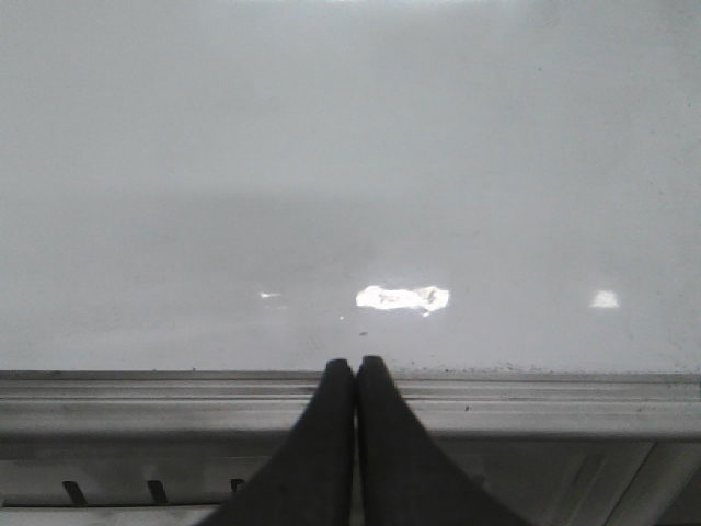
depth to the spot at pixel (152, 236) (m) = 0.17
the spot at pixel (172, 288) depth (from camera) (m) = 0.17
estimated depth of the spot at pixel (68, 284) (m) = 0.17
